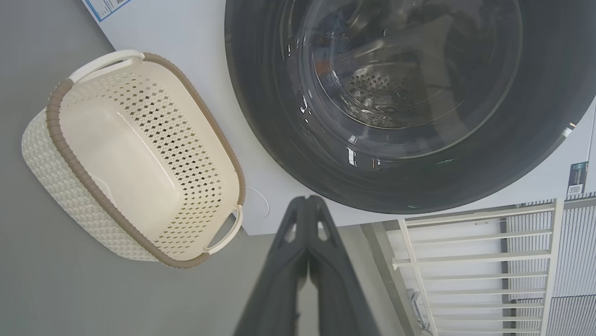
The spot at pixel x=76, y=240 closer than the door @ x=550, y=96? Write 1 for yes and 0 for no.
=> 0
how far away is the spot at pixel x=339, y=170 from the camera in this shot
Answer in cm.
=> approx. 44.2 centimeters
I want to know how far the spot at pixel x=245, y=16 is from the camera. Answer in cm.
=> approx. 34.5 centimeters
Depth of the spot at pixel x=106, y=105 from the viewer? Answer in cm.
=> approx. 46.0 centimeters
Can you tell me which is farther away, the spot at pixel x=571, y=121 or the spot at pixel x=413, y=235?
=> the spot at pixel x=413, y=235
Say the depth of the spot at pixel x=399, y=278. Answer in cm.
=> approx. 182.4 centimeters
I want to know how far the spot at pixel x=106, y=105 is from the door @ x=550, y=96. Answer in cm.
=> approx. 63.0 centimeters
